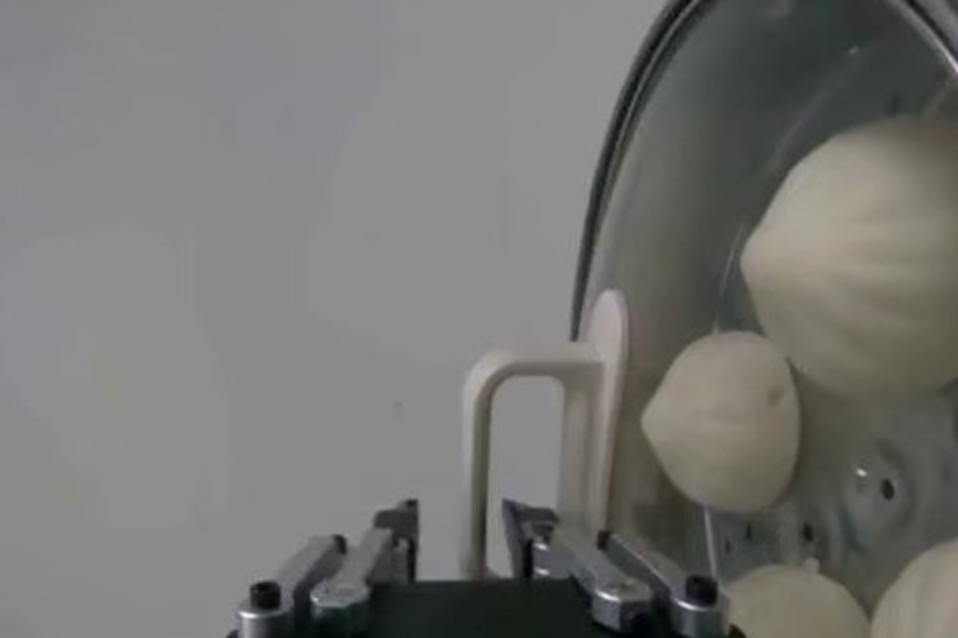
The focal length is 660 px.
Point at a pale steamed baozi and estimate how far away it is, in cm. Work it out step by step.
Pixel: (887, 255)
Opposite edges: (831, 138), (941, 384)
Size in pixels = √((941 − 831)² + (384 − 138)²) = 269 px
True size ≈ 7.7 cm
Distance from the camera = focal length × true size ÷ size in pixels = 660 × 7.7 ÷ 269 = 18.9 cm
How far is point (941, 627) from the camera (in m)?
0.142
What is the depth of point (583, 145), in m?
0.498
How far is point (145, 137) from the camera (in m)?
0.502
